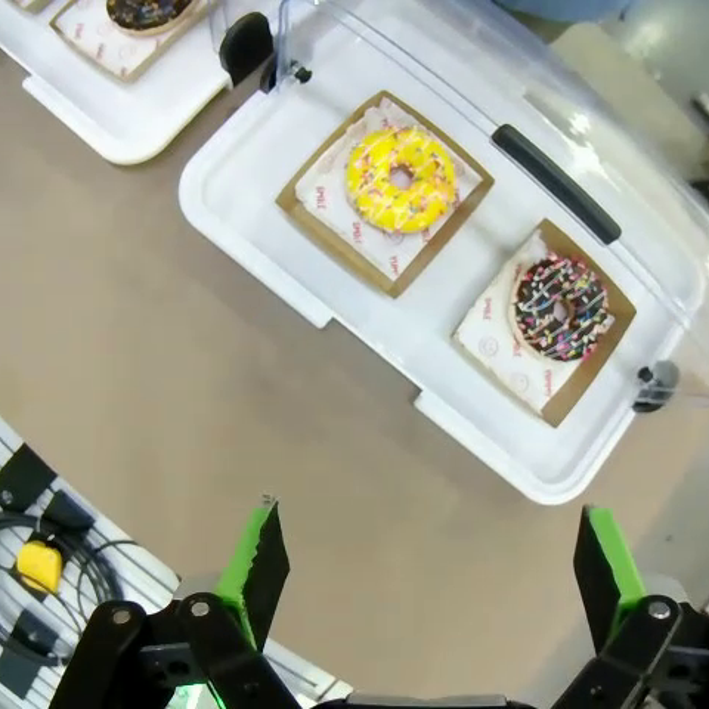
Query: Which side of the sprinkled donut at (559, 302) needs a block so the yellow donut at (392, 151) can't slide sideways into it, left or right, from the camera's view?
Result: left
Query: Seen from the camera, does reaching the yellow donut at (392, 151) from its left put the hand between the sprinkled donut at (559, 302) and the yellow donut at (392, 151)?
Result: no
Query: Plotting raw top-origin pixel (x, y) centers on a standard y-up chart, which point sits nearer the chart's bottom, the sprinkled donut at (559, 302) or the yellow donut at (392, 151)?
Result: the yellow donut
